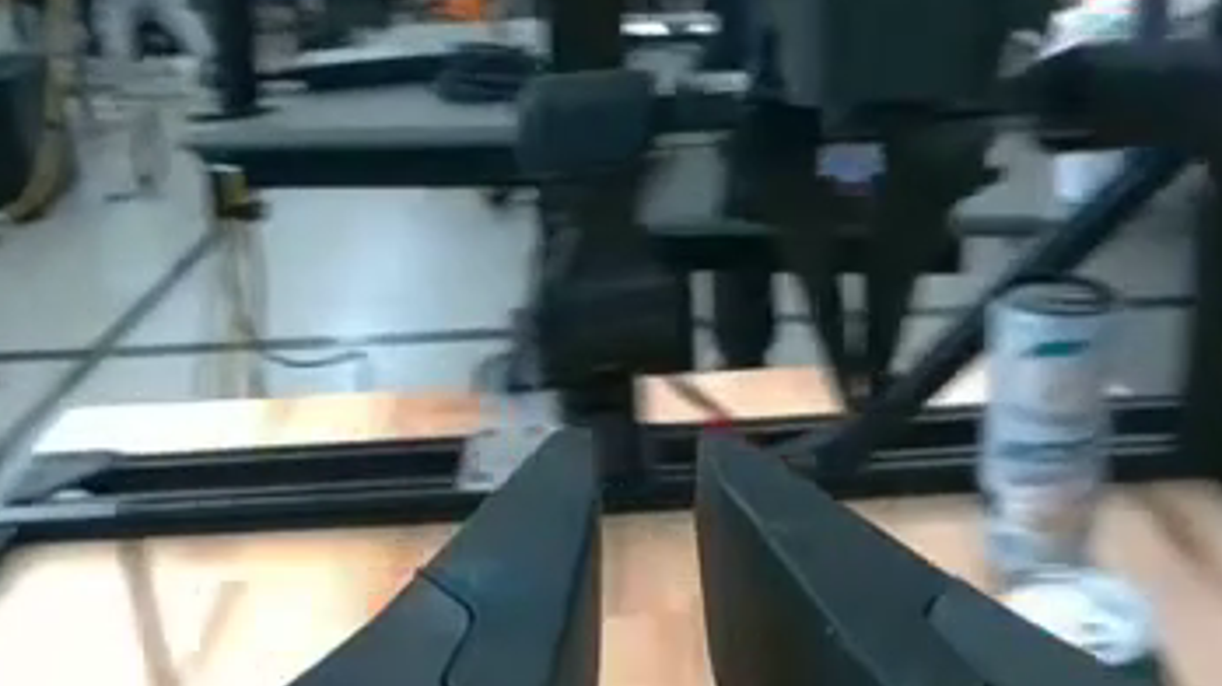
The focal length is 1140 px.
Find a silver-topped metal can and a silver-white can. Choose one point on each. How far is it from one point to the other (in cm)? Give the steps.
Silver-topped metal can: at (1083, 603), depth ≈ 38.7 cm
Silver-white can: at (1045, 425), depth ≈ 55.6 cm
Gap across the image ≈ 7.3 cm
Depth gap = 55.6 - 38.7 = 16.9 cm
Straight-line distance = sqrt(gap across the image^2 + depth gap^2) = sqrt(7.3^2 + 16.9^2) = 18.4 cm
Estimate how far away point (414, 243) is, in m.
3.646
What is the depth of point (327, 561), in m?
0.658
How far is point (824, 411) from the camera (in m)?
0.760
